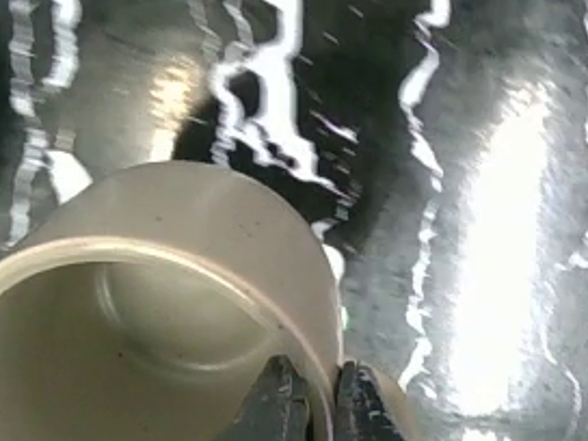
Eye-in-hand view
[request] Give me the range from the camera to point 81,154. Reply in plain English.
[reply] It's about 22.1 cm away.
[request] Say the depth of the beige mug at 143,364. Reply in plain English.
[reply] The camera is 18.2 cm from the beige mug at 143,364.
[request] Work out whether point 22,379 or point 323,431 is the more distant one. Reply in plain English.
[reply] My answer is point 22,379.
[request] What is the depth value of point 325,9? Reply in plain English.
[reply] That's 20.3 cm.
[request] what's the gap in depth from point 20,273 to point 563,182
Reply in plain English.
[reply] Around 8.1 cm, I think.
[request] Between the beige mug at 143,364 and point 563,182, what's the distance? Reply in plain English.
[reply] They're about 11.1 cm apart.
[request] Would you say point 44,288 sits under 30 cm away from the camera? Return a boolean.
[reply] True
